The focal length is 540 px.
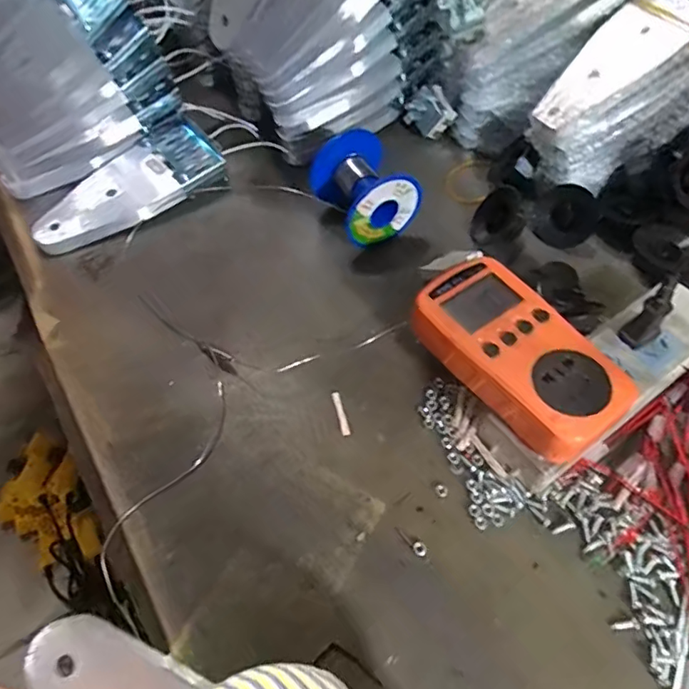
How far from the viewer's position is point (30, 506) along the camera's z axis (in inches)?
38.67

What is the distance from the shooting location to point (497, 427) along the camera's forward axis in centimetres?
32.1

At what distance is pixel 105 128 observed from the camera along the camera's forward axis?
45.7 cm

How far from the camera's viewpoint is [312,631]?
29.0 cm

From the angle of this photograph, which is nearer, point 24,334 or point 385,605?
point 385,605

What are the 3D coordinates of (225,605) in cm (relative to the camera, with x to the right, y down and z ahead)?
(-6.5, 14.1, 29.3)

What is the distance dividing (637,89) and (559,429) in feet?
0.923

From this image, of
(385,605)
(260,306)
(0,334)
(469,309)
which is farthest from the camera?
(0,334)

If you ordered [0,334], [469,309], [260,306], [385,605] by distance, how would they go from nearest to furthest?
[385,605]
[469,309]
[260,306]
[0,334]

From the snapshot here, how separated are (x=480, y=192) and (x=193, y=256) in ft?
0.823

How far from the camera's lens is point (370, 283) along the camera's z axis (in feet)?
1.389

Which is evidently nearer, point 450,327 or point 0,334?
point 450,327

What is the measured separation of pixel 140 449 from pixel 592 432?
26.5cm

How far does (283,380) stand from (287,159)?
235 millimetres

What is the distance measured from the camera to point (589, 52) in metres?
0.418

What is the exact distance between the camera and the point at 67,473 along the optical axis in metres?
0.953

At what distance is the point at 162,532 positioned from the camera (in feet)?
1.028

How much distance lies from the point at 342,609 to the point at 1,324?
4.090ft

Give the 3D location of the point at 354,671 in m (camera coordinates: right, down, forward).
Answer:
(0.005, 0.169, 0.280)

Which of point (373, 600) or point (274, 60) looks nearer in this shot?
point (373, 600)

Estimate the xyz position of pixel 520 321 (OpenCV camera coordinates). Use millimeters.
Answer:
(104, -14, 321)

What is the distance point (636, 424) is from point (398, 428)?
15.5 centimetres

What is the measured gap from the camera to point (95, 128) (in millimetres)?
452
